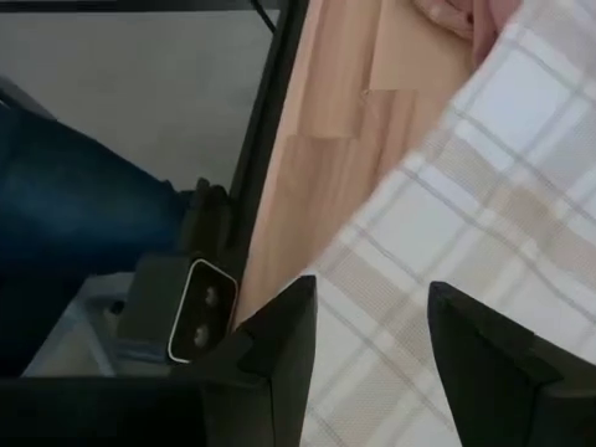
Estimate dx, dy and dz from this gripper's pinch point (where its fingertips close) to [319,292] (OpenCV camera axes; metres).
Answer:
(-0.010, 0.015, 0.092)

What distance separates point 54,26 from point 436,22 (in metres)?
1.915

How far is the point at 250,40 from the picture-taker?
1.430m

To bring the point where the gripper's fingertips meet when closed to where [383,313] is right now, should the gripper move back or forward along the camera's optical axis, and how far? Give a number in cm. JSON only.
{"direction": "forward", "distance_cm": 8.3}

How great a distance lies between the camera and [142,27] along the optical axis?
158.1 cm

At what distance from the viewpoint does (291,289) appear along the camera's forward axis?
9.7 centimetres

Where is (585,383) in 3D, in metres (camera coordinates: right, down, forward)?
(0.042, 0.023, 0.054)

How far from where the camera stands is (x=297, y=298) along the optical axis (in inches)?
3.53

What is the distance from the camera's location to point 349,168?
0.227m

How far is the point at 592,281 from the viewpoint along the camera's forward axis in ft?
0.560

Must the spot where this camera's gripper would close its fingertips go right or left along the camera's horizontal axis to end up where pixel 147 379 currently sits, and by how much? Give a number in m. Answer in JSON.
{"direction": "left", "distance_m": 0.034}

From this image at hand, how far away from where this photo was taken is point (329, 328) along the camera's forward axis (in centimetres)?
19.4

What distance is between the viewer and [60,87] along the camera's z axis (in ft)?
5.052

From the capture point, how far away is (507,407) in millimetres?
64

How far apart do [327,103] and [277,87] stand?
3.7 centimetres

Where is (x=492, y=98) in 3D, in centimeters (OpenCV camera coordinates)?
(10.1, -6.5, 20.0)

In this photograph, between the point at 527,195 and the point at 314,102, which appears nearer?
the point at 527,195

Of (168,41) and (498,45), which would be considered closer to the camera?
(498,45)

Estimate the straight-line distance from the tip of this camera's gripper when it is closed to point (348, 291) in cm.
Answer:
9.2

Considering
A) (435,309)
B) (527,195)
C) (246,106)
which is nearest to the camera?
(435,309)

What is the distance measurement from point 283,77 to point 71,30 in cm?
178.5

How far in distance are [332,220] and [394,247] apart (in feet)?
0.122

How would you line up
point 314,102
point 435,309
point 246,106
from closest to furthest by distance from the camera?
point 435,309 → point 314,102 → point 246,106

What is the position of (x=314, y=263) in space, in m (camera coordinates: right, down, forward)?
(0.009, 0.021, 0.207)

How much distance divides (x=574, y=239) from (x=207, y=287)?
0.172 metres

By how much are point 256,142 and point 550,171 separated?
165mm

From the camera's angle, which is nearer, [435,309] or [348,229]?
[435,309]
